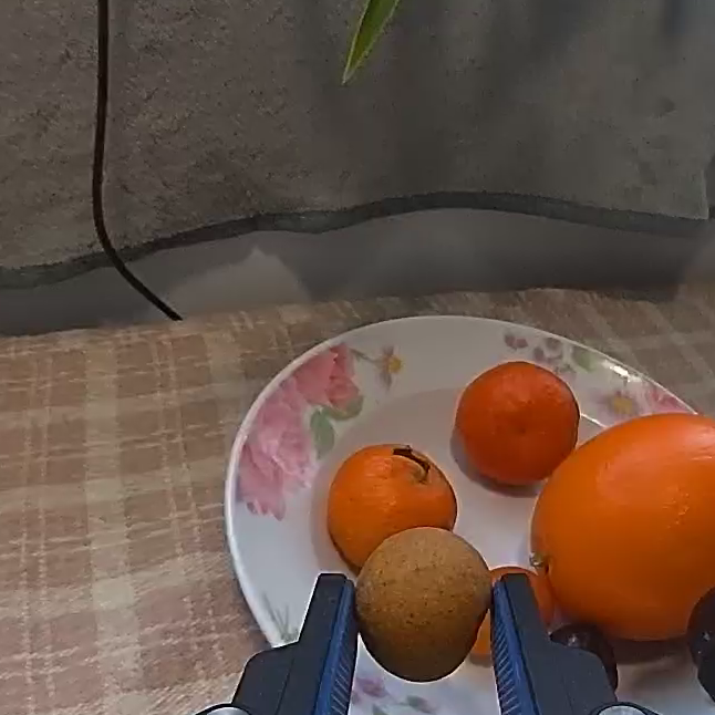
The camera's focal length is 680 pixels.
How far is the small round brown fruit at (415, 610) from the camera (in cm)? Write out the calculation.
Physical size ≈ 2.6 cm
Endpoints: (391, 671), (447, 531)
Apparent size = √((447 − 391)² + (671 − 531)²) = 151 px
Distance = focal length × physical size ÷ apparent size = 680 × 2.6 ÷ 151 = 11.7 cm
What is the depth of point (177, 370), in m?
0.249
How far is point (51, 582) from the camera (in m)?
0.172
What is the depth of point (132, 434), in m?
0.221
